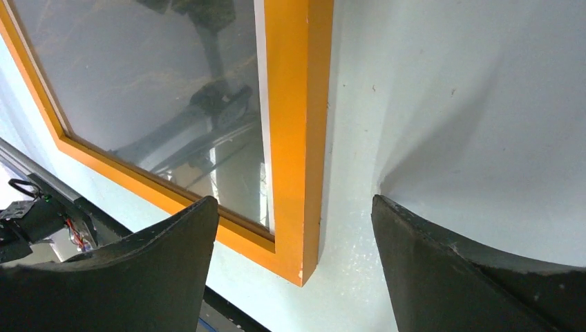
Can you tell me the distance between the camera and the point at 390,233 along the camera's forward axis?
120 millimetres

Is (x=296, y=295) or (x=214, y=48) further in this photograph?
(x=296, y=295)

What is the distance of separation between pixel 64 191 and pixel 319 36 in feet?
1.781

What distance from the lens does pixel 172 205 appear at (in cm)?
25.7

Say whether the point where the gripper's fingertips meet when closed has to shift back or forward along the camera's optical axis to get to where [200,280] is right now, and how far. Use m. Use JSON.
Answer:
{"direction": "back", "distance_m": 0.027}

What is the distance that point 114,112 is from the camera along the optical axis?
0.842 ft

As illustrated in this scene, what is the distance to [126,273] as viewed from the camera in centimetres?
6.9

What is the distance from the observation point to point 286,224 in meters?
0.175

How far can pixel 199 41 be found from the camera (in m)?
0.162

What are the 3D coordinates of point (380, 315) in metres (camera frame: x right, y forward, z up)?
(0.056, 0.194, -0.097)

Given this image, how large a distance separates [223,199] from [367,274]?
11.4 cm

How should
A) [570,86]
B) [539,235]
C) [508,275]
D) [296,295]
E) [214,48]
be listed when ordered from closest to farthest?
[508,275] < [570,86] < [539,235] < [214,48] < [296,295]

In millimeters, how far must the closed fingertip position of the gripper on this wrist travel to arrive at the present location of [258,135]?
46

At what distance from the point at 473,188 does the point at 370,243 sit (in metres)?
0.065

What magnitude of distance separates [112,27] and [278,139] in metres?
0.154

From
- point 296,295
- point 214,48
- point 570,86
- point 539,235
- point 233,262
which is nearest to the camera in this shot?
point 570,86

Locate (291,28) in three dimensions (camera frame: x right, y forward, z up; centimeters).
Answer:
(-0.1, 11.5, 5.4)

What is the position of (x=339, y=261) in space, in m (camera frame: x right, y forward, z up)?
(0.028, 0.190, -0.060)

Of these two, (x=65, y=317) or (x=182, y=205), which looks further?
(x=182, y=205)

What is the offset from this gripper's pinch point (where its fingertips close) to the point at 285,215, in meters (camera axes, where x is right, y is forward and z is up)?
(-0.005, 0.022, -0.011)

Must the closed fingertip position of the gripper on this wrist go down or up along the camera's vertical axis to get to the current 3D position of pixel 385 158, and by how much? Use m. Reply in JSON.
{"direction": "up", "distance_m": 0.021}

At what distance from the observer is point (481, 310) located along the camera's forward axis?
0.205ft

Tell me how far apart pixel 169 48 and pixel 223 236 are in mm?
136

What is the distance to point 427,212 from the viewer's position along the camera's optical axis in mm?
139

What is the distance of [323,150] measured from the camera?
0.154 m

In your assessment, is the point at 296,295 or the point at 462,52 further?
the point at 296,295

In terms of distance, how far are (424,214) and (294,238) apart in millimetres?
75
